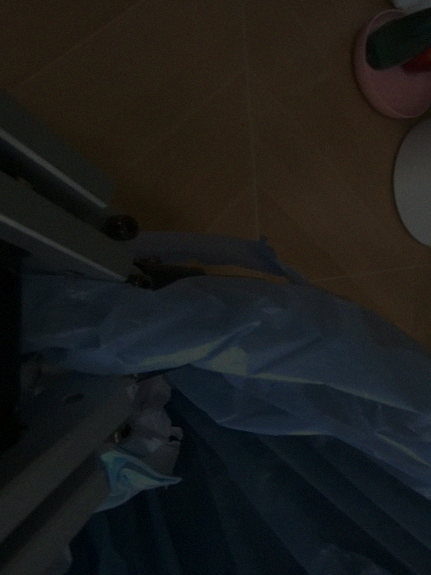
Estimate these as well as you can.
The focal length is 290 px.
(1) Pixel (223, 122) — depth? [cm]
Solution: 48.2 cm
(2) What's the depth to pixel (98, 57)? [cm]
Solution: 39.1 cm
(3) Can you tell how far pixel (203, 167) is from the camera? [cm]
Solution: 47.6 cm
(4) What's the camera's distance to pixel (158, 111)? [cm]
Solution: 43.5 cm
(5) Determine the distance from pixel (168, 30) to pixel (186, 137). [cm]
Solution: 14.9 cm
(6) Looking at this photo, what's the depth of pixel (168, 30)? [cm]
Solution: 42.6 cm
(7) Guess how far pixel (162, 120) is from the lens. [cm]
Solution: 43.8 cm
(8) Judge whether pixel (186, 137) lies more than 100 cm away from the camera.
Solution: no
